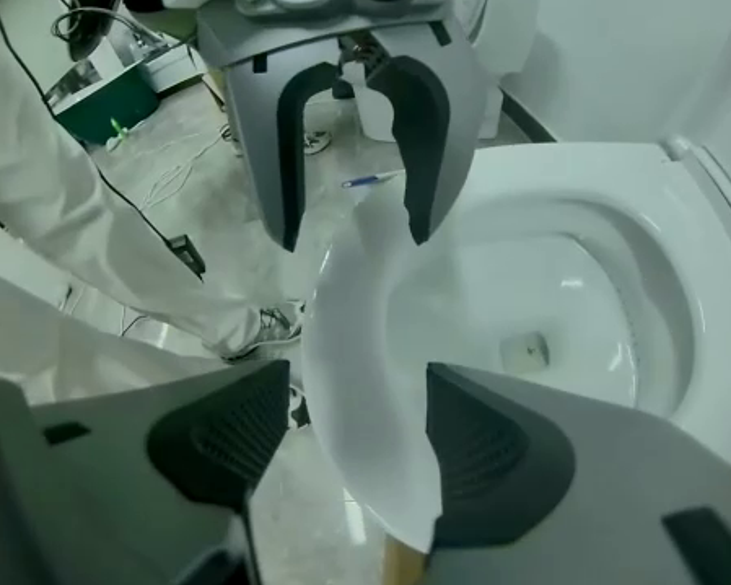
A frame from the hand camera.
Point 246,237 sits 74 cm from the camera.
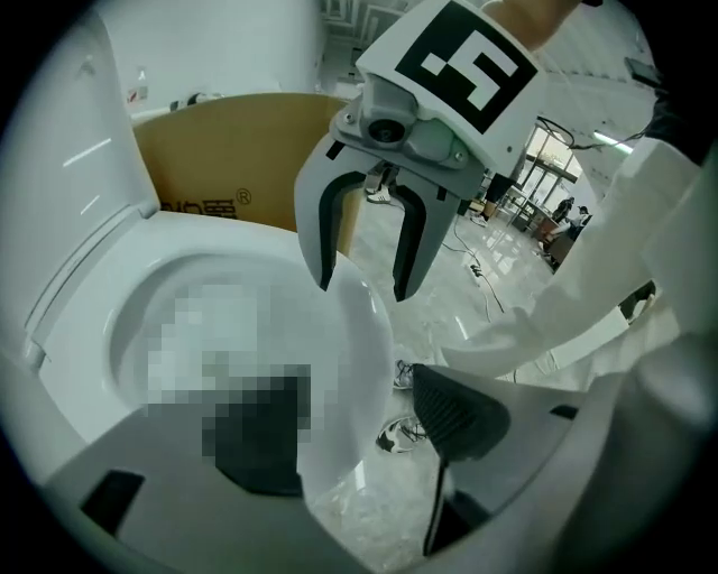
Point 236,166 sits 22 cm from the camera.
